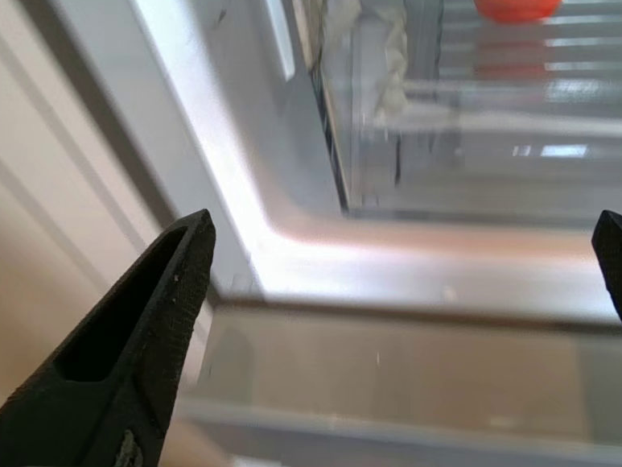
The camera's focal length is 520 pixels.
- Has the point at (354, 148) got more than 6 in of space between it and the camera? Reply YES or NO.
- YES
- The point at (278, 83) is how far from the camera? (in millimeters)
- About 216 mm
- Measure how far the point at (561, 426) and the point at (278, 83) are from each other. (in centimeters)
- About 20.4 cm
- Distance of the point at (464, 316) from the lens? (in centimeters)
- About 27.7 cm
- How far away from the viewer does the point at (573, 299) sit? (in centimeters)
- About 25.1 cm
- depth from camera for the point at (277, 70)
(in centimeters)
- About 21.1 cm
